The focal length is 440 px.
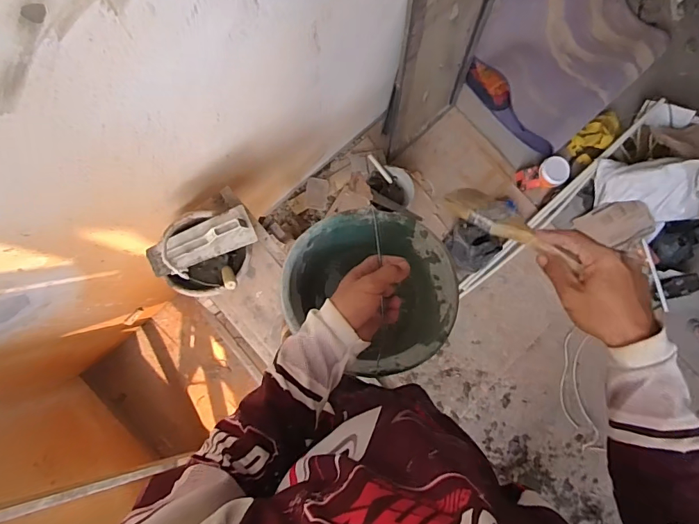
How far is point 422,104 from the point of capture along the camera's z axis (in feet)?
7.45

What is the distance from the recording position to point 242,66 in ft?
3.54

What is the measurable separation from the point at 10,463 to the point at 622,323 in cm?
173.8

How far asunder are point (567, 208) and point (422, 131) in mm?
983

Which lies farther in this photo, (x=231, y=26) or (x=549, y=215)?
(x=549, y=215)

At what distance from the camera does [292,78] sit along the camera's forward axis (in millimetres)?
1325

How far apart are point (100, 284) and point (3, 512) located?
26.68 inches

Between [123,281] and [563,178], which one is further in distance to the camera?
[563,178]

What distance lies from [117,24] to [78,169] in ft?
1.12

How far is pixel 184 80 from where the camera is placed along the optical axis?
0.95 metres

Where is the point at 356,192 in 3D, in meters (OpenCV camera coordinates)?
(0.038, -0.362, 2.321)

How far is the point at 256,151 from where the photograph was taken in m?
1.58

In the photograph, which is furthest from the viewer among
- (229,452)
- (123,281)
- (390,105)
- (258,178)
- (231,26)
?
(390,105)

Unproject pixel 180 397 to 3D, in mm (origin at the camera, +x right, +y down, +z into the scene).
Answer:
(-890, 715, 2330)

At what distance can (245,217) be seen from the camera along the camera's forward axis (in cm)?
130.2

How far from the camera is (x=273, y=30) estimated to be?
105.2 cm

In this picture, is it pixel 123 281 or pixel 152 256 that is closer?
pixel 152 256

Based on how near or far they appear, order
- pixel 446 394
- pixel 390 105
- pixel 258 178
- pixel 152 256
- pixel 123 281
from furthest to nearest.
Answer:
1. pixel 446 394
2. pixel 390 105
3. pixel 258 178
4. pixel 123 281
5. pixel 152 256

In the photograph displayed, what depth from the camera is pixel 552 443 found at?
2.41m

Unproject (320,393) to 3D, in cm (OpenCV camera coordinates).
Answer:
(-3.1, 13.9, 47.1)

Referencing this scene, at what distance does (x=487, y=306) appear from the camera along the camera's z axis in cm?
254.9

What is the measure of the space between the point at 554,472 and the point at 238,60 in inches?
98.38

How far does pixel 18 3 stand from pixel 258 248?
2.971 feet
